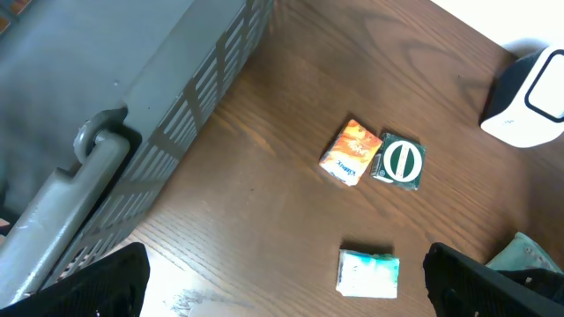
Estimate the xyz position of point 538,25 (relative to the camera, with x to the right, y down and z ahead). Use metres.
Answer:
(0.367, -0.193, 0.411)

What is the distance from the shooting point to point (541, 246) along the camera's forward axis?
436 millimetres

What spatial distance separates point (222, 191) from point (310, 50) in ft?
0.77

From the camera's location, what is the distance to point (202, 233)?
35.8 cm

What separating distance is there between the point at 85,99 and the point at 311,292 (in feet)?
1.23

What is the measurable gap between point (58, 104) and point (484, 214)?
60.2 centimetres

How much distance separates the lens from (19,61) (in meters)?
0.34

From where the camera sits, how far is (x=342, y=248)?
385 millimetres

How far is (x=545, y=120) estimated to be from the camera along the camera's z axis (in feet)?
1.28

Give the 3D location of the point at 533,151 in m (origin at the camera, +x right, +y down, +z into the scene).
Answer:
(0.402, -0.013, 0.456)

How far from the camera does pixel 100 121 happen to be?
155 mm

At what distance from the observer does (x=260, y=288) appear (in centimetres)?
36.1

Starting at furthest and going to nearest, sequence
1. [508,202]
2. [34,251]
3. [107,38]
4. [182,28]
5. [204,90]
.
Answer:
[508,202]
[107,38]
[204,90]
[182,28]
[34,251]

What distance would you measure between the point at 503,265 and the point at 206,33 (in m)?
0.49

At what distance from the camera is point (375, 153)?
15.39 inches

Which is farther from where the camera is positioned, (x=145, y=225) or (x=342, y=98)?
(x=342, y=98)

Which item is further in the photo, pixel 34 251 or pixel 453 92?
pixel 453 92
